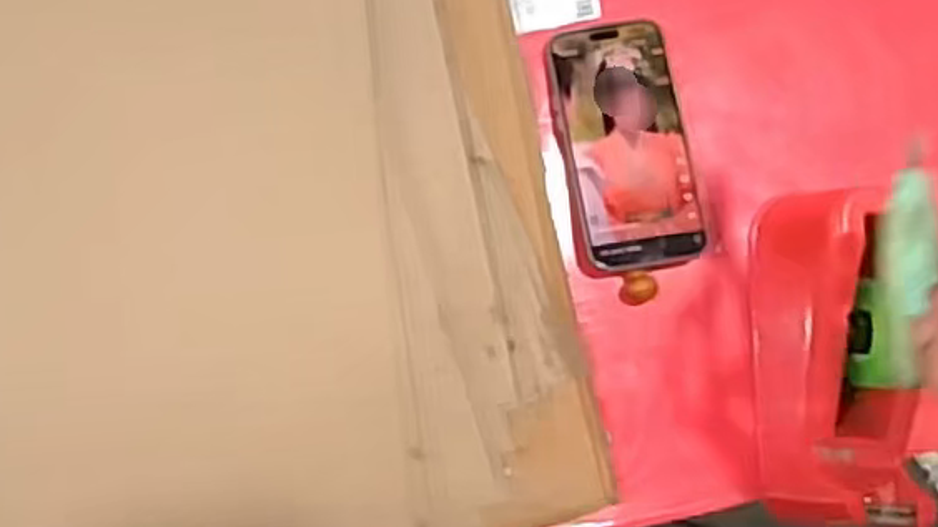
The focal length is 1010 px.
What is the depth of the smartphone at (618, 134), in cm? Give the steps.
Opposite edges: (589, 25), (650, 274)
Real span across the line of sight ≈ 16.8 cm
Span in pixels = √((650 - 589)² + (274 - 25)²) = 256 px
Depth = focal length × real span / span in pixels = 1010 × 16.8 / 256 = 66.3 cm
